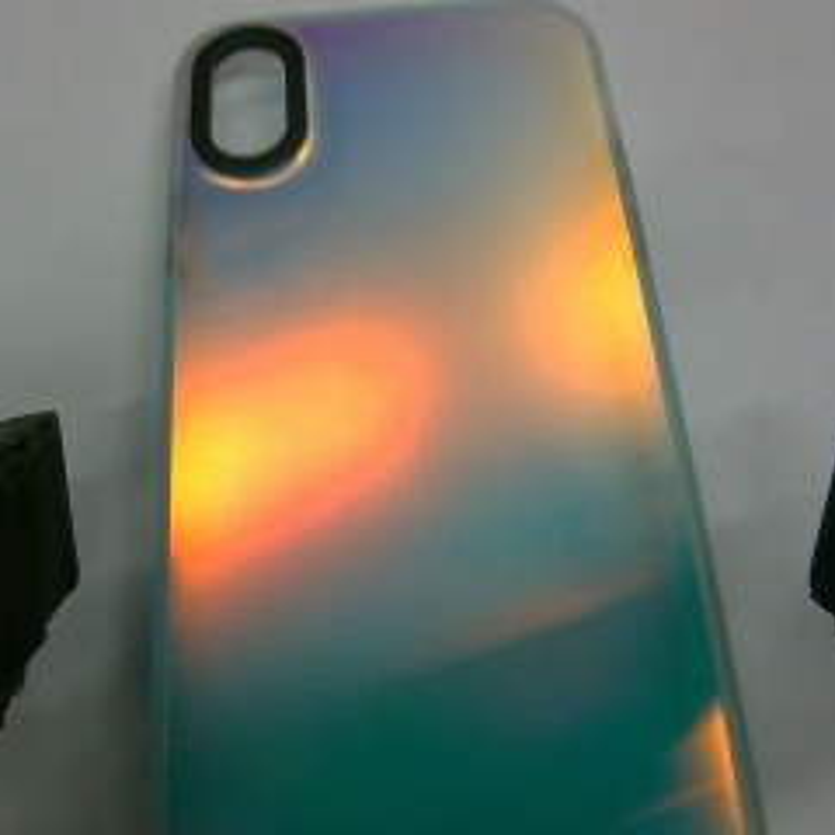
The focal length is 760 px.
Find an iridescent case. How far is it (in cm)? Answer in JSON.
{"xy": [447, 669], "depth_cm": 9.7}
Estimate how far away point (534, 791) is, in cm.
9.3
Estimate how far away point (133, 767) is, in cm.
10.2
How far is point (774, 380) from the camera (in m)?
0.121
